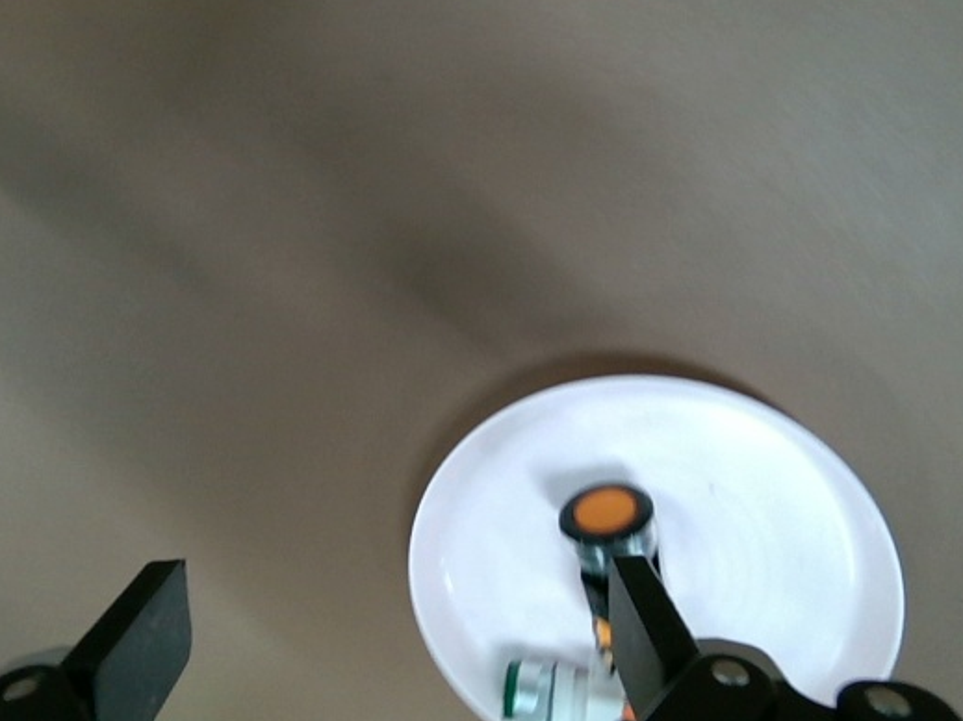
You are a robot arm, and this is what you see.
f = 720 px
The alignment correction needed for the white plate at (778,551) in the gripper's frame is 14 centimetres to the right and 4 centimetres down.
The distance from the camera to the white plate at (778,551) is 27 centimetres.
